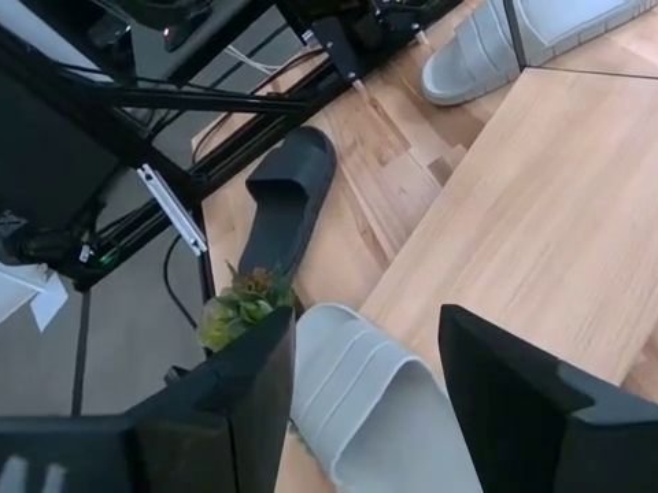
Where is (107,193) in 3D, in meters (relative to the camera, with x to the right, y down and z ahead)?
(-0.346, -0.082, 0.693)

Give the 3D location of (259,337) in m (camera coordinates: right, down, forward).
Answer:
(-0.013, 0.017, 0.084)

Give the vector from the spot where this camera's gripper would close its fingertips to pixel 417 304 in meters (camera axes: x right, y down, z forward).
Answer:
(0.063, 0.030, 0.265)

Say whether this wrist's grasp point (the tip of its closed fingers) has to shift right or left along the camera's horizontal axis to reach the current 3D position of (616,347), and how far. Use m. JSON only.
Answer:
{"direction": "right", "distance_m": 0.175}

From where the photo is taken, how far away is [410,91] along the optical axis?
0.581 meters

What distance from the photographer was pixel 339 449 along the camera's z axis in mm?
288

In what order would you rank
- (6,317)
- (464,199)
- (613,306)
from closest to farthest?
(613,306), (464,199), (6,317)

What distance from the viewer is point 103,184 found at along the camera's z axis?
666 millimetres

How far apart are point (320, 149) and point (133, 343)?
180.6 cm

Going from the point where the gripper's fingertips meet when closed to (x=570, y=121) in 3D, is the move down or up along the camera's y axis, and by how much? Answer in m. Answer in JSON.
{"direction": "up", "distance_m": 0.127}

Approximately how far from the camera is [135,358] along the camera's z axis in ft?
6.517

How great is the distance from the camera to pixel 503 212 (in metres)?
0.373

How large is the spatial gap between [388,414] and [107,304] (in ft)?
7.658

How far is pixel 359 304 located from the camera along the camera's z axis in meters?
0.463

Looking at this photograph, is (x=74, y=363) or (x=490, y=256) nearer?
(x=490, y=256)

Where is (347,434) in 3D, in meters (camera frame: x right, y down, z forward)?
(0.012, 0.123, 0.289)

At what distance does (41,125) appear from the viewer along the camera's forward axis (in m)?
0.577

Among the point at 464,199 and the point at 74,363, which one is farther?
the point at 74,363

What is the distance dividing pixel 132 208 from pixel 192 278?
0.218 m

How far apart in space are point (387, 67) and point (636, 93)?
344 mm

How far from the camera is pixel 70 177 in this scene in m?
0.648

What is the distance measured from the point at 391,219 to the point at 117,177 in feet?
1.412

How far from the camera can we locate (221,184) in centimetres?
71.0

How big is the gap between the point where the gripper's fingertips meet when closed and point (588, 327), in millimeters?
254

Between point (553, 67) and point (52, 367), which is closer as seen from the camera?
point (553, 67)

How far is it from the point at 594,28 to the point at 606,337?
345mm

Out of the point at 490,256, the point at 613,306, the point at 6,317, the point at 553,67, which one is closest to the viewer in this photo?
the point at 613,306
